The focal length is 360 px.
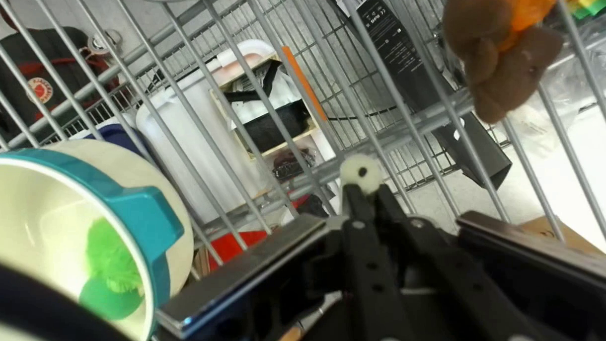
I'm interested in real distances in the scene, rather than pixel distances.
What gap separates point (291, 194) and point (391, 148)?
0.070 metres

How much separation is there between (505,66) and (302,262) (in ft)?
0.372

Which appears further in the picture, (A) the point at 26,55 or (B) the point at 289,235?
(A) the point at 26,55

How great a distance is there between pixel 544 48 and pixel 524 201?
0.827 metres

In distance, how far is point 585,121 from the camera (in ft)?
2.481

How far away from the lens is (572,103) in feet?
1.949

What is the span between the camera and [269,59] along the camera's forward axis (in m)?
0.565

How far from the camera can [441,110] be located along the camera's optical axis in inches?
8.01

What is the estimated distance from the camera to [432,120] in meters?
0.201

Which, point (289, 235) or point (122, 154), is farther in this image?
point (122, 154)

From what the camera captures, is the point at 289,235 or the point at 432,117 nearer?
the point at 289,235

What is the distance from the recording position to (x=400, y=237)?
5.01 inches

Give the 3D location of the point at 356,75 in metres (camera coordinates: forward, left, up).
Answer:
(0.798, -0.117, 0.208)

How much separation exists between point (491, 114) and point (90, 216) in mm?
230

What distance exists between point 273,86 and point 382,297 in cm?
52.1

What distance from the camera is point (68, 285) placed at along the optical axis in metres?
0.238

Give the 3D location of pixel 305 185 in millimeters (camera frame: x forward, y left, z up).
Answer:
(230, -2, -9)

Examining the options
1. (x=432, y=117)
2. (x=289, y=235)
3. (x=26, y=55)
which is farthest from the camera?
(x=26, y=55)

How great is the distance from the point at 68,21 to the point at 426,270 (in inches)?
45.49

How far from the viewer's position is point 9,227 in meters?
0.223

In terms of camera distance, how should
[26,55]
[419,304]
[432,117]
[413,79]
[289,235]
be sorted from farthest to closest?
[26,55] > [413,79] > [432,117] > [289,235] > [419,304]

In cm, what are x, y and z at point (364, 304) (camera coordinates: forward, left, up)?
(7.9, -1.3, -2.9)

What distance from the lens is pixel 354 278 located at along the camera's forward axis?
9.1cm
